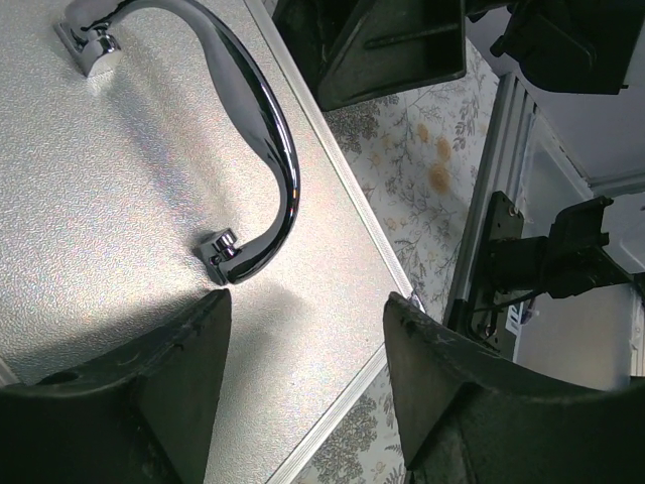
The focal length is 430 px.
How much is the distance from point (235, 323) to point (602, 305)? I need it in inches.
Straight-line distance, point (235, 323) to point (602, 305): 31.6 in.
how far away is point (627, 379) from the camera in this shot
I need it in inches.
Point (627, 379) is at a depth of 31.1 in.
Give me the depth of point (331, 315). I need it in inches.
The z-distance from the camera to point (331, 315) is 7.1 in.
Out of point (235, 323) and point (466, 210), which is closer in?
Of point (235, 323) and point (466, 210), nearest the camera position is point (235, 323).
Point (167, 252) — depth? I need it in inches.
From where the picture was taken, point (167, 252) is about 5.7 in away.
